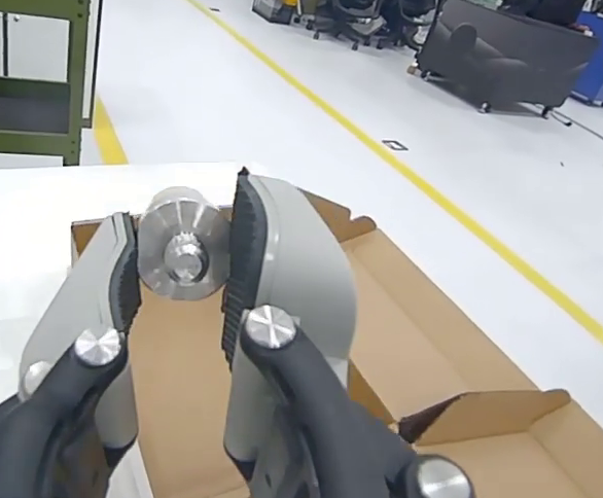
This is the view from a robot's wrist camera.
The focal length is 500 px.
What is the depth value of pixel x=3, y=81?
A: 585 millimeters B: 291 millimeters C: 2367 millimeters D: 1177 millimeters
D

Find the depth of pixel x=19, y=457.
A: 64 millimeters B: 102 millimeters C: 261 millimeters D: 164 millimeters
A

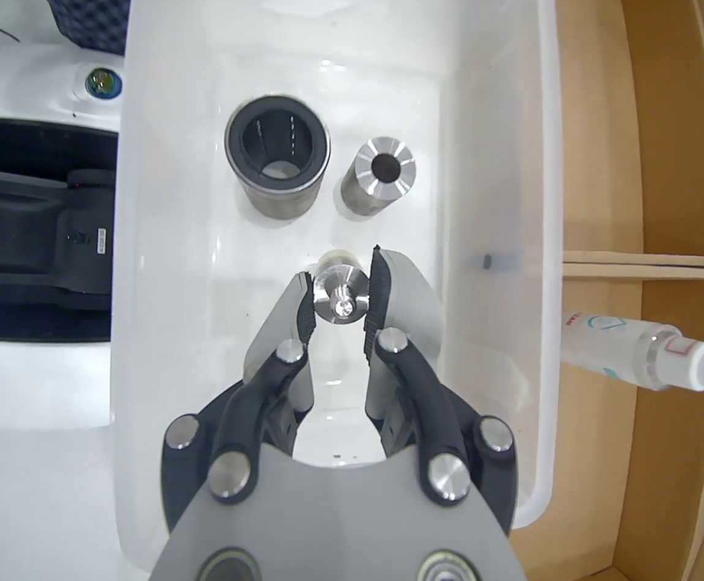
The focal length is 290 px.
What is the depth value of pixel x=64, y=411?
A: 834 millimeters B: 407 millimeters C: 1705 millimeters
B

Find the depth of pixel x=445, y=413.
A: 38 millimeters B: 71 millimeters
B

